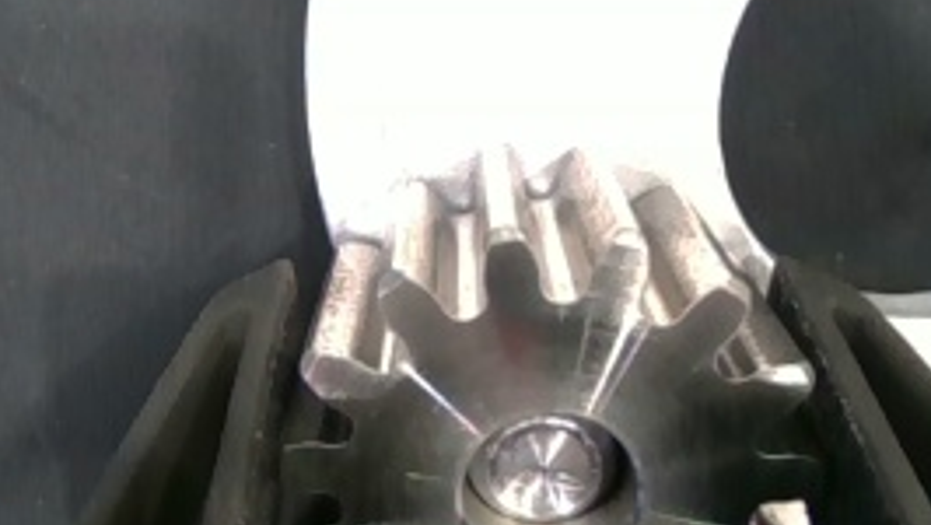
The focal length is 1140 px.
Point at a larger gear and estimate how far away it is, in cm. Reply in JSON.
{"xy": [554, 365], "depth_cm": 9.9}
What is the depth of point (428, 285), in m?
0.099
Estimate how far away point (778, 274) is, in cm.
11.8
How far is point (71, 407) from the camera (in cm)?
14.6
